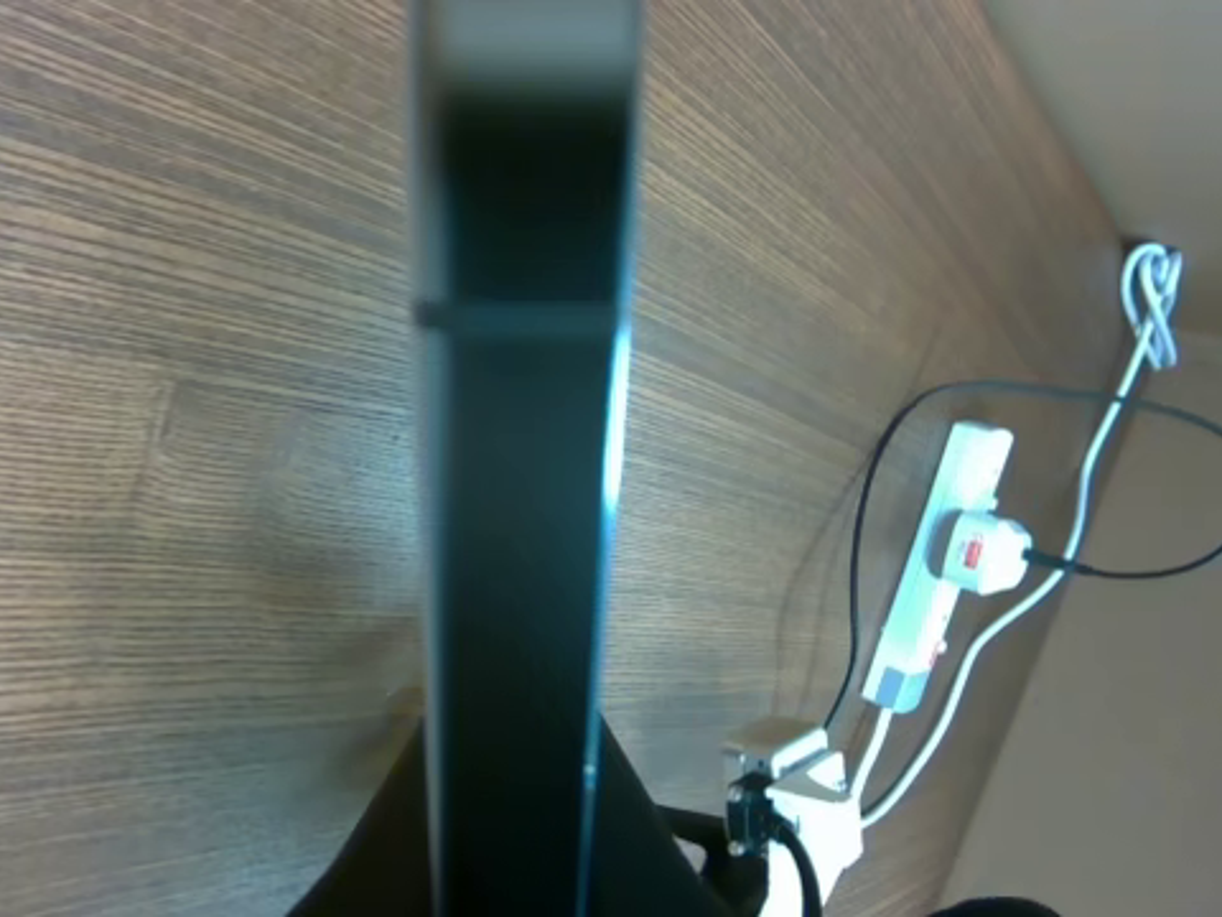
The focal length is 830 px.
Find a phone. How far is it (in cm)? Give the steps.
Pixel: (523, 383)
Opposite edges: (428, 458), (619, 458)
Size in pixels = 619 - 428 = 191 px
Actual size ≈ 1.1 cm
Distance = focal length × actual size / size in pixels = 830 × 1.1 / 191 = 4.8 cm
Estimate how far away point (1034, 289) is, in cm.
57.9
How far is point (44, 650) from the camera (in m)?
0.214
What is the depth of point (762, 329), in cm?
38.0
